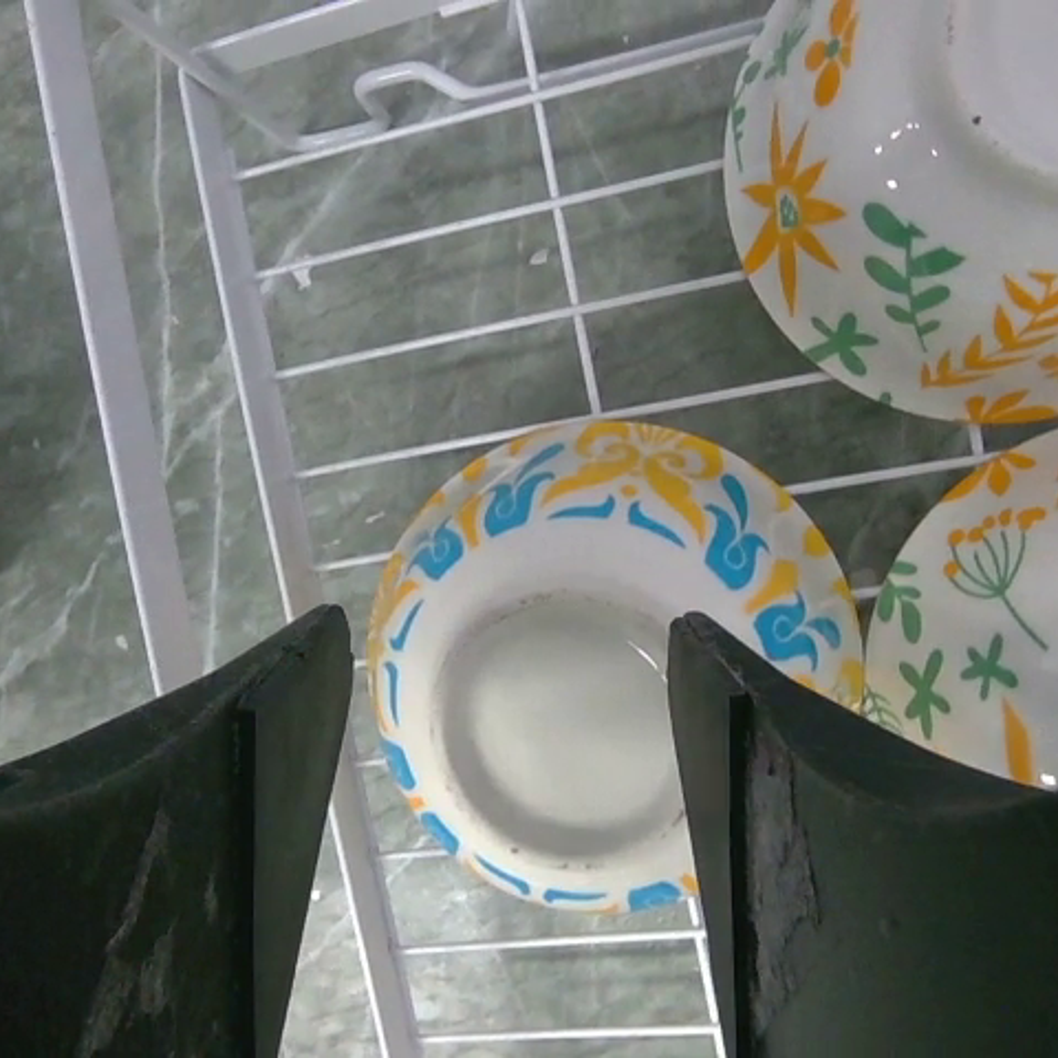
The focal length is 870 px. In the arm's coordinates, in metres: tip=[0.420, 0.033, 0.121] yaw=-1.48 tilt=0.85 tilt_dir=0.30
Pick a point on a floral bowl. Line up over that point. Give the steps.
Floral bowl: at (1050, 629)
Spot straight below the gripper: (547, 604)
Gap right in the picture ~ 0.090 m
Gap up in the picture ~ -0.002 m
Picture right, in the arm's axes = (cos(yaw), sin(yaw)) = (cos(-1.48), sin(-1.48)) = (0.091, -0.996)
Picture up, in the arm's axes = (-sin(yaw), cos(yaw)) = (0.996, 0.091)
Move = gap right * picture right + gap up * picture up = 0.090 * (0.091, -0.996) + (-0.002) * (0.996, 0.091) = (0.006, -0.090) m
New position = tip + move = (0.420, 0.033) + (0.006, -0.090) = (0.426, -0.057) m
Length of the move = sqrt(0.006**2 + (-0.090)**2) = 0.090 m
Lined up before the move (within 0.02 m)? 0.090 >= 0.02, so no
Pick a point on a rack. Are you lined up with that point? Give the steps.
Rack: at (219, 71)
Spot straight below the gripper: (547, 604)
Gap right in the picture ~ -0.098 m
Gap up in the picture ~ 0.129 m
Picture right, in the arm's axes = (cos(yaw), sin(yaw)) = (cos(-1.48), sin(-1.48)) = (0.091, -0.996)
Picture up, in the arm's axes = (-sin(yaw), cos(yaw)) = (0.996, 0.091)
Move = gap right * picture right + gap up * picture up = -0.098 * (0.091, -0.996) + 0.129 * (0.996, 0.091) = (0.120, 0.109) m
New position = tip + move = (0.420, 0.033) + (0.120, 0.109) = (0.540, 0.142) m
Length of the move = sqrt(0.120**2 + 0.109**2) = 0.162 m
Lined up (within 0.02 m)? 0.162 >= 0.02, so no
